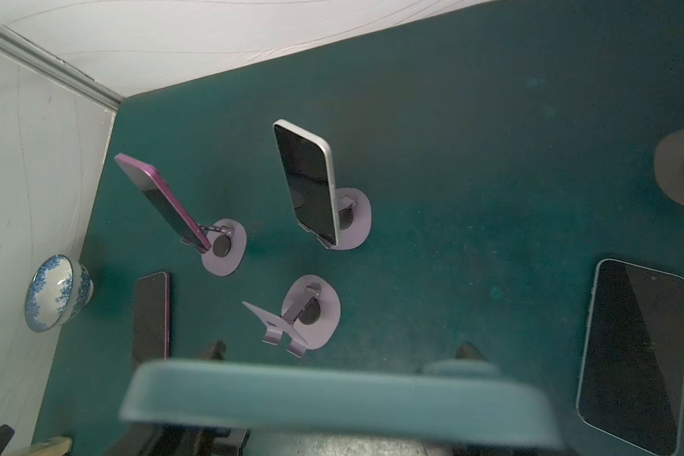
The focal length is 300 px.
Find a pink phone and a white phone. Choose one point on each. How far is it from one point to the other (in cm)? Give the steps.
Pink phone: at (144, 175), depth ≈ 32.7 cm
White phone: at (306, 154), depth ≈ 28.9 cm
Gap across the image ≈ 18.0 cm
Depth gap = 32.7 − 28.9 = 3.8 cm
Total distance = √(gap across the image² + depth gap²) = √(18.0² + 3.8²) = 18.4 cm
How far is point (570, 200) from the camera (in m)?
0.343
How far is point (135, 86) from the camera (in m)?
0.680
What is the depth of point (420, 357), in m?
0.351
